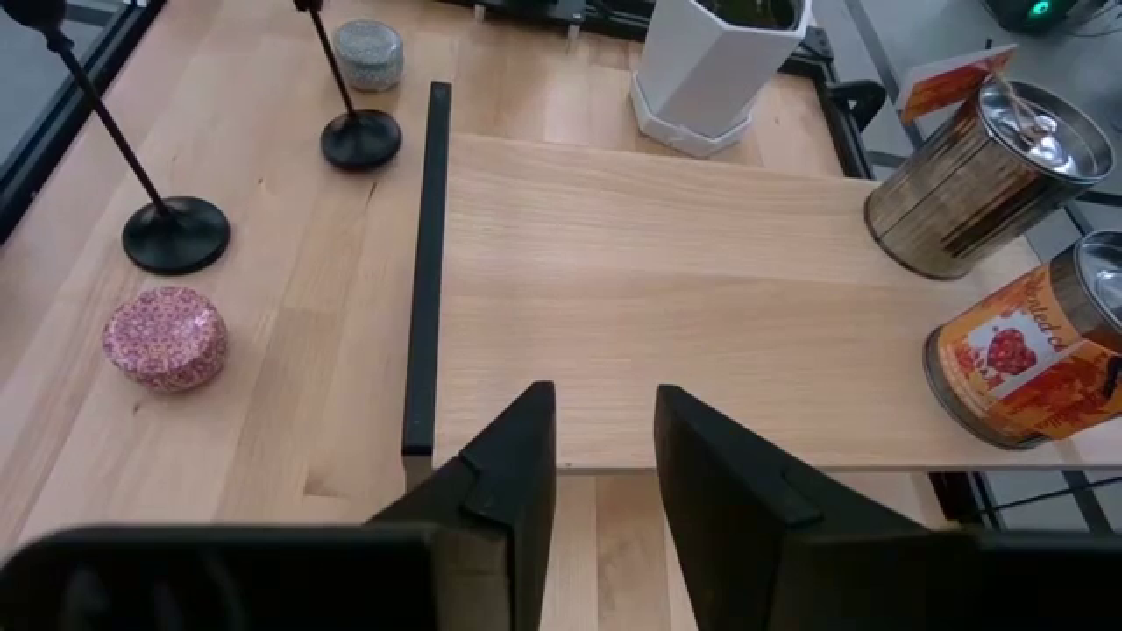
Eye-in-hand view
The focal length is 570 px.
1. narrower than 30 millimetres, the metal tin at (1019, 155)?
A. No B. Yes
A
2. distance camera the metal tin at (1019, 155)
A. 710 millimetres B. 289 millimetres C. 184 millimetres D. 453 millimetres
B
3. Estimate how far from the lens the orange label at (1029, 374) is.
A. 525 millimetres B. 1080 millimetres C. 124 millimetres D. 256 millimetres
D
